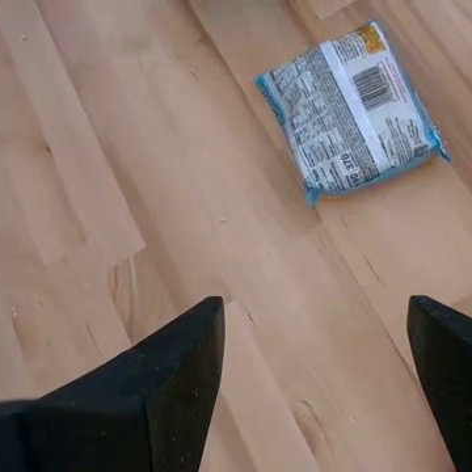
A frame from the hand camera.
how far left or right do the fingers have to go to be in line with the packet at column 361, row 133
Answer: 4.9 centimetres right
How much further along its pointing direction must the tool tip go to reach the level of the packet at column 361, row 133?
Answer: approx. 22.7 centimetres
